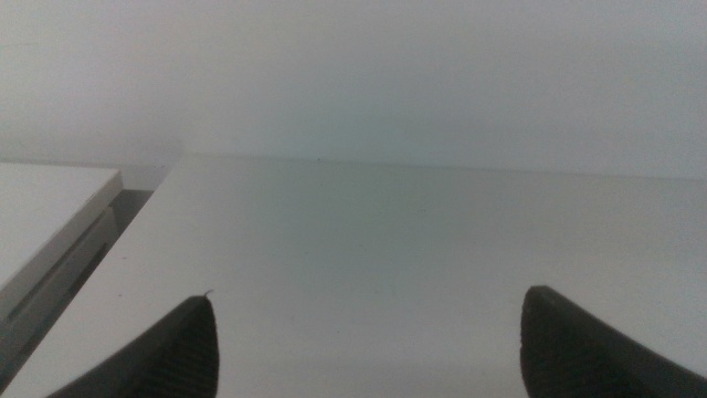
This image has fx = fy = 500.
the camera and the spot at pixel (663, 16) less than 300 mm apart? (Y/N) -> N
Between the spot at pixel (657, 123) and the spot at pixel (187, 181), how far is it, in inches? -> About 22.8 in
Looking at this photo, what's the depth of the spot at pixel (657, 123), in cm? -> About 62.9 cm
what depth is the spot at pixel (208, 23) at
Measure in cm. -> About 57.1 cm
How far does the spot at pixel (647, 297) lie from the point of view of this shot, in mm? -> About 425 mm
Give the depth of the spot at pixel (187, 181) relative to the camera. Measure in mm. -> About 576 mm
